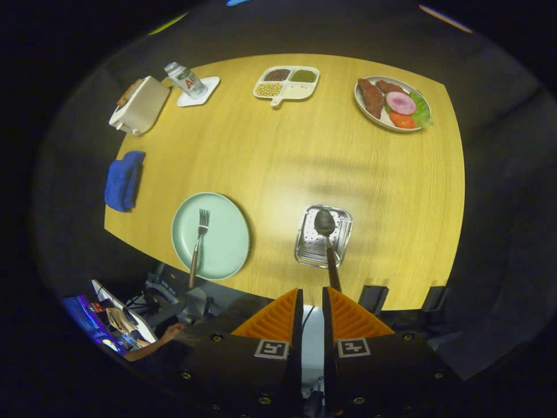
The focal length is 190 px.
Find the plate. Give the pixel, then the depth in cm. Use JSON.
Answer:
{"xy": [227, 243], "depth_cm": 41.4}

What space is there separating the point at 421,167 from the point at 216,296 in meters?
1.567

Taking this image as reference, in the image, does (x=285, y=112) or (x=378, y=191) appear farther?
(x=285, y=112)

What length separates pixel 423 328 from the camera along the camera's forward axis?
1.463 feet

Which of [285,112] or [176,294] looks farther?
[176,294]

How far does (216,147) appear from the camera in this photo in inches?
17.45

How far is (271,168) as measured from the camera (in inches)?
16.01

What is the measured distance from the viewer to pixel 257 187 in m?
0.410

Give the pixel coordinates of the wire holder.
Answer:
(343, 232)

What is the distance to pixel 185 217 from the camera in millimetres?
435

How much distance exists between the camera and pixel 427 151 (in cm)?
33.1

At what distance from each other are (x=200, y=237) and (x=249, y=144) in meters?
0.274

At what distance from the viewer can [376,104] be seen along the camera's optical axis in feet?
1.115

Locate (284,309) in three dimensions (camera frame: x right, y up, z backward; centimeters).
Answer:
(0.1, -7.1, -10.3)

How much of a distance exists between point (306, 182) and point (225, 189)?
0.599 feet

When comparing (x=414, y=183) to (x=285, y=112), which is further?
(x=285, y=112)

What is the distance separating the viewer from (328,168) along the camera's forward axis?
380 mm

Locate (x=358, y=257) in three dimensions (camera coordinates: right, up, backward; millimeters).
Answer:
(161, -115, -354)

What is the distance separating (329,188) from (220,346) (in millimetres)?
363

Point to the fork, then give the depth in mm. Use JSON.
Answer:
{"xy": [198, 241], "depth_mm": 418}
